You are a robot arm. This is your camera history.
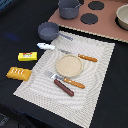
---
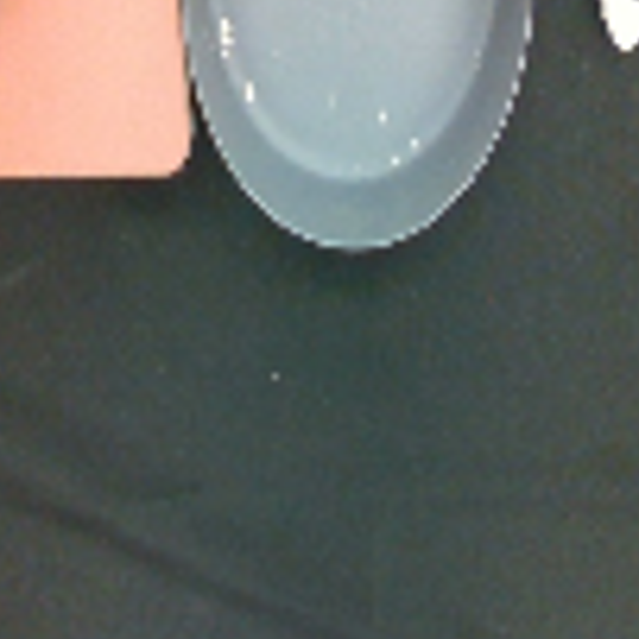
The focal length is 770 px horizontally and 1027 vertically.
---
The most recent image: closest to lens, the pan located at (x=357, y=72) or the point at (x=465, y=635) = pan located at (x=357, y=72)
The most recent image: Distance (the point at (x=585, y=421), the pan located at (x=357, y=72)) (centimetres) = 15.4
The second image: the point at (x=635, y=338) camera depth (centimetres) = 33.2
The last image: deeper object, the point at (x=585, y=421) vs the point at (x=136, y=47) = point at (x=585, y=421)
